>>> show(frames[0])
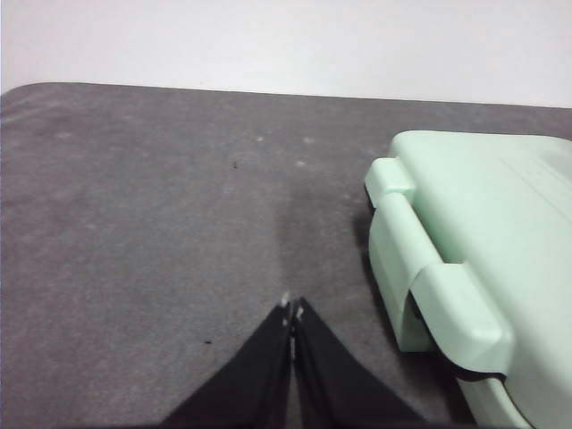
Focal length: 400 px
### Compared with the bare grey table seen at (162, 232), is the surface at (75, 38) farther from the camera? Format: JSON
{"estimate": true}

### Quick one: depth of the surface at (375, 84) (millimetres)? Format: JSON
{"estimate_mm": 692}

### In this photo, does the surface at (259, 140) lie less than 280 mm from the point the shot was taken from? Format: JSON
{"estimate": false}

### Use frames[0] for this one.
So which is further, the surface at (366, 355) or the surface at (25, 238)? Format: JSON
{"estimate": "surface at (25, 238)"}

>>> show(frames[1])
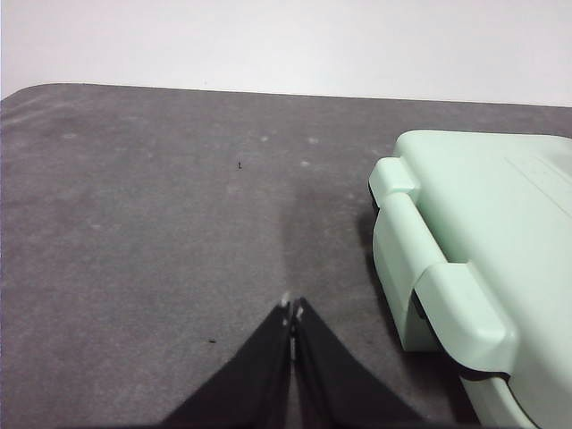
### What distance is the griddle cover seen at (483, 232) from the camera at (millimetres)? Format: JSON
{"estimate_mm": 217}

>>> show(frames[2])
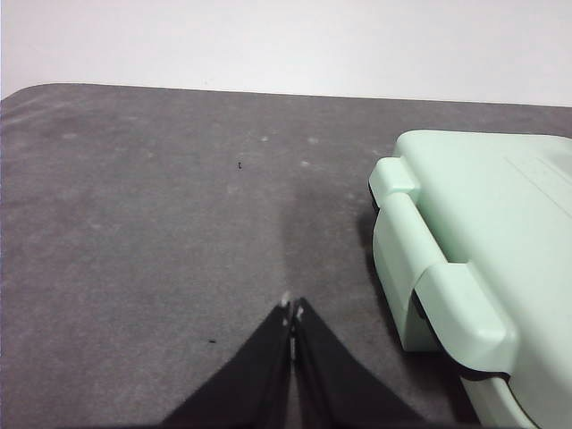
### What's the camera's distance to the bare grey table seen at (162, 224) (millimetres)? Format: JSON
{"estimate_mm": 349}

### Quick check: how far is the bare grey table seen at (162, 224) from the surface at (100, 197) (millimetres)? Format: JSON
{"estimate_mm": 78}

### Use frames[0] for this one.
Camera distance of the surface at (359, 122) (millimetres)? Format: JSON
{"estimate_mm": 603}

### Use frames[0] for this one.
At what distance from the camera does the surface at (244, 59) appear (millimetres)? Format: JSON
{"estimate_mm": 655}

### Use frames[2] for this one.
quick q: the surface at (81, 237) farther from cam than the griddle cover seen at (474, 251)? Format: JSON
{"estimate": true}

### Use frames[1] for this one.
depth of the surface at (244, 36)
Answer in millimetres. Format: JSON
{"estimate_mm": 636}

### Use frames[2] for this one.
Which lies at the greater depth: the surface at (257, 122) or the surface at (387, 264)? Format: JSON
{"estimate": "surface at (257, 122)"}

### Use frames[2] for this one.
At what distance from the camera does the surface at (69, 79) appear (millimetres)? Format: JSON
{"estimate_mm": 655}

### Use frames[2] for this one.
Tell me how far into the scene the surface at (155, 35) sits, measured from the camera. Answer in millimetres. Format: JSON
{"estimate_mm": 628}

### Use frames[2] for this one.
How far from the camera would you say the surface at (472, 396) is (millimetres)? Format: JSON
{"estimate_mm": 203}

